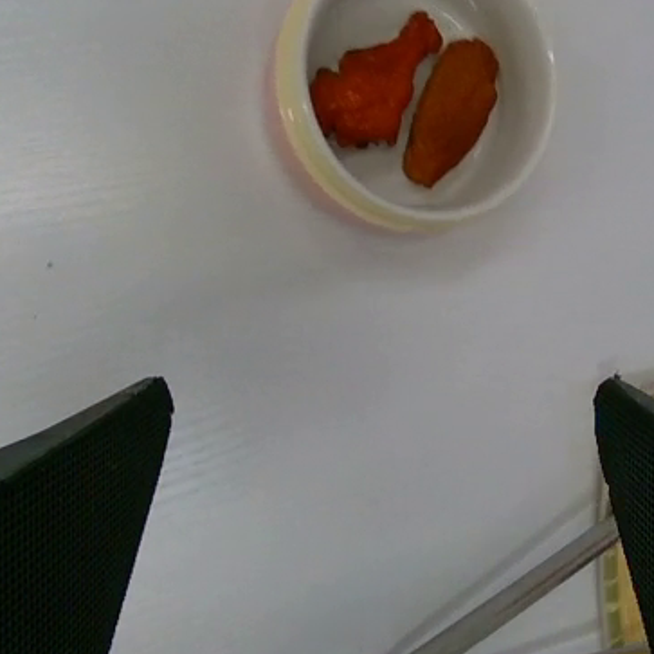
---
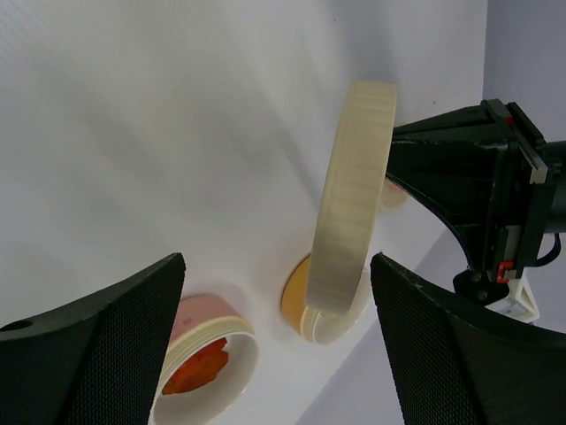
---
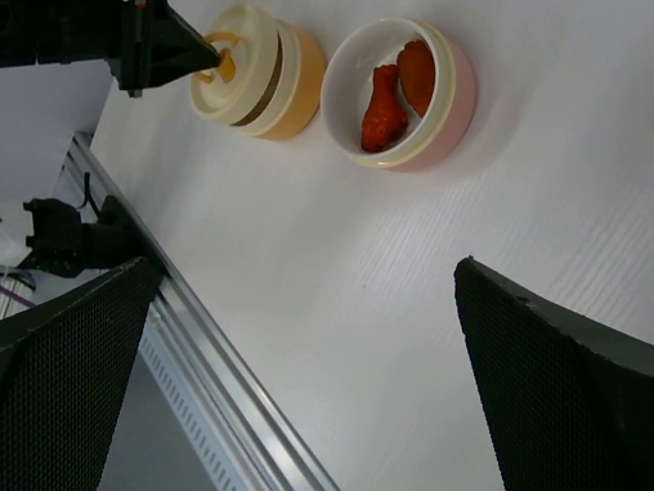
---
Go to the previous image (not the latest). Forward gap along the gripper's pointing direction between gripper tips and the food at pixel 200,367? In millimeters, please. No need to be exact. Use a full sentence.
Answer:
The gripper's remaining advance to be level with the food at pixel 200,367 is 15 millimetres.
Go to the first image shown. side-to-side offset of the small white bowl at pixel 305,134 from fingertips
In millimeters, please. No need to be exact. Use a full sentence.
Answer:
In the left-right direction, the small white bowl at pixel 305,134 is displaced from the claw by 28 millimetres left.
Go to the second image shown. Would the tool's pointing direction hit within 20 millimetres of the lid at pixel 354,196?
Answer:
Nope.
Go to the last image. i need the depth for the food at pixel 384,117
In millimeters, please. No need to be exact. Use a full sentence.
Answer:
The distance from the camera to the food at pixel 384,117 is 387 millimetres.
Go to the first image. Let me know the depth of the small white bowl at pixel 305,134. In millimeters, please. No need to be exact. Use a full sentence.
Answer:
In camera coordinates, the small white bowl at pixel 305,134 has a depth of 256 millimetres.
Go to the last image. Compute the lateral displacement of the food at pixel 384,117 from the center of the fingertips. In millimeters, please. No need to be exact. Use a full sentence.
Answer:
Laterally, the food at pixel 384,117 lies away from the gripper tips by 59 millimetres right.
